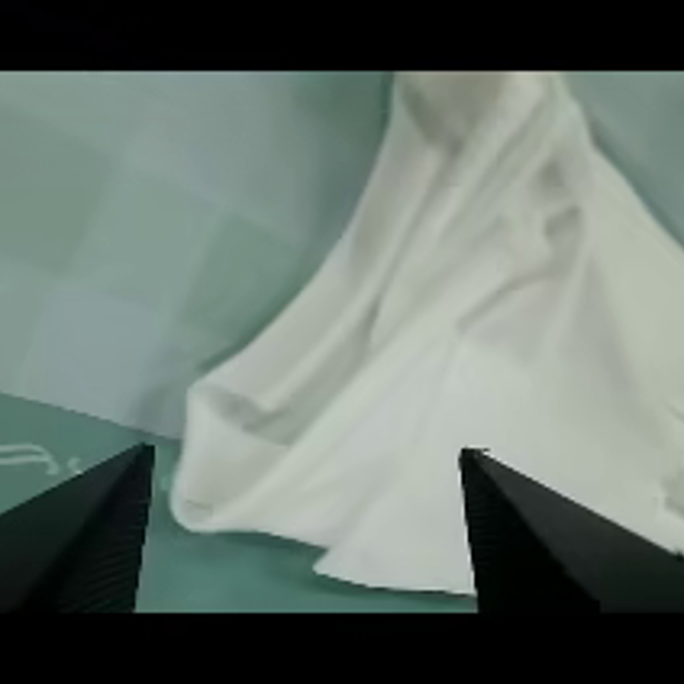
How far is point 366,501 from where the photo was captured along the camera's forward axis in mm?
329

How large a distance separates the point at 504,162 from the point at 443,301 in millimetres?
58

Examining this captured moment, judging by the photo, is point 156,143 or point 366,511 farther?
point 366,511

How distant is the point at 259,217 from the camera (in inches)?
10.15

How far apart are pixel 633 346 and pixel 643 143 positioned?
3.83 inches

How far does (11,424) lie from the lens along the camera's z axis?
24.0cm

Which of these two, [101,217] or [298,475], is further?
[298,475]

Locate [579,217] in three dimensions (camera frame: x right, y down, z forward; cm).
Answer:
(10.1, -5.3, 33.3)

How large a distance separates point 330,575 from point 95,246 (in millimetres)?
177

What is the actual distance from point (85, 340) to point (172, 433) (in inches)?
1.88

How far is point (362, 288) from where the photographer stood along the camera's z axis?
0.289 m

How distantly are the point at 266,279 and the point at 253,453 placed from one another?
0.067 metres

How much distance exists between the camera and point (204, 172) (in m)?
0.243

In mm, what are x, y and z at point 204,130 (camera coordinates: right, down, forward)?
(-42, -65, 238)

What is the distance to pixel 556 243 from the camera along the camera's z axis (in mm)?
334

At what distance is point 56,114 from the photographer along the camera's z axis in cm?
21.5

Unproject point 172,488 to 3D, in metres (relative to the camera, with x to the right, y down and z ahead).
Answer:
(-0.060, 0.052, 0.274)

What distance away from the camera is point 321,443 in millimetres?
306

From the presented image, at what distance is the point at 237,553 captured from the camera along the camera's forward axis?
0.304m

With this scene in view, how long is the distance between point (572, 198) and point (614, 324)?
72 mm

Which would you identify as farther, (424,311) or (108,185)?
(424,311)
